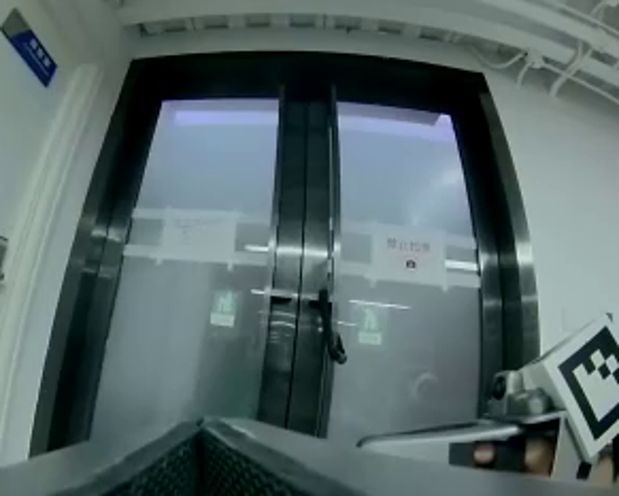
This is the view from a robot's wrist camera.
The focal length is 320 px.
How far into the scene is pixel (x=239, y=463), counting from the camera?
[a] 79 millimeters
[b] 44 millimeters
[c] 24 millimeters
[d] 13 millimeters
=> [a]
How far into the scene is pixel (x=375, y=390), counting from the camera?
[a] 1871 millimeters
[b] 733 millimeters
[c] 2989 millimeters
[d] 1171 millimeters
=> [d]
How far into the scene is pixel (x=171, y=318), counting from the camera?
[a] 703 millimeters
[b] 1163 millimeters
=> [b]
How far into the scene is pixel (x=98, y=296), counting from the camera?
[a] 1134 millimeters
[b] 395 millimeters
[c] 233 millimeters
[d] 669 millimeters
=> [a]
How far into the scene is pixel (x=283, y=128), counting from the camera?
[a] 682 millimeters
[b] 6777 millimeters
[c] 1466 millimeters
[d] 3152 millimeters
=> [c]
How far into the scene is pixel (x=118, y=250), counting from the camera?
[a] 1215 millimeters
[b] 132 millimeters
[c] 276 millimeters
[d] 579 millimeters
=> [a]
